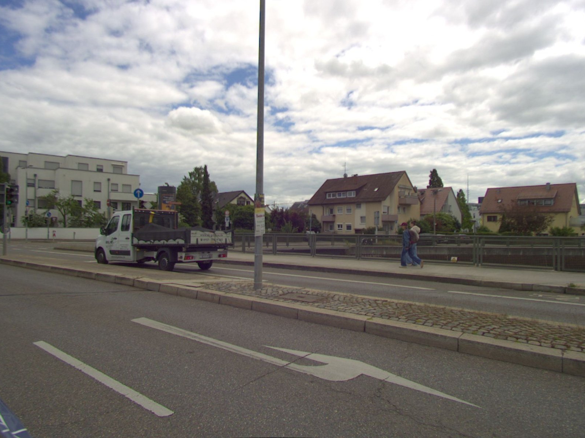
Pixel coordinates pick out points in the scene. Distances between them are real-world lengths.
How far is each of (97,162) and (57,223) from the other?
36.3 ft

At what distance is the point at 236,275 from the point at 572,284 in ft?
30.7

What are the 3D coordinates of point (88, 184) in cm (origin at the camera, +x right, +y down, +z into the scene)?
(-3100, -508, 5436)

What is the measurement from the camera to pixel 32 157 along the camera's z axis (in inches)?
2063

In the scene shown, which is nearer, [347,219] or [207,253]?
[207,253]

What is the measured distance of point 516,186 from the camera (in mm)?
71247

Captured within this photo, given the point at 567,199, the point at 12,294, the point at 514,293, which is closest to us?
the point at 12,294

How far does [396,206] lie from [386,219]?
3728 mm

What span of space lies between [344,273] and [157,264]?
6830 mm

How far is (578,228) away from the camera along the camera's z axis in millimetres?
61212

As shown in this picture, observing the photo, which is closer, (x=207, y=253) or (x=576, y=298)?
(x=576, y=298)

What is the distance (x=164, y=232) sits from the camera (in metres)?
12.5

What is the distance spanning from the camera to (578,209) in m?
67.3

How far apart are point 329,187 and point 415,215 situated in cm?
1581

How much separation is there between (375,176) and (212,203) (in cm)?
3512

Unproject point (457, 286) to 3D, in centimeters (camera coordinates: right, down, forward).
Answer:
(452, 181, 1017)

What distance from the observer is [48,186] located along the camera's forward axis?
53.0m

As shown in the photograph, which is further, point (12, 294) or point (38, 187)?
point (38, 187)

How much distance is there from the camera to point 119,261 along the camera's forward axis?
45.6ft

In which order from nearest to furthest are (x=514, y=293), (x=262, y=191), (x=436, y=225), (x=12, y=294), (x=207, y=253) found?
(x=262, y=191) → (x=12, y=294) → (x=514, y=293) → (x=207, y=253) → (x=436, y=225)

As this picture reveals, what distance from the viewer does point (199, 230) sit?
12132mm

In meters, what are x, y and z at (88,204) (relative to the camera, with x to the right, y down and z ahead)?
(-28.91, -2.02, 50.63)

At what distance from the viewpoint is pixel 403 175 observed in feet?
194
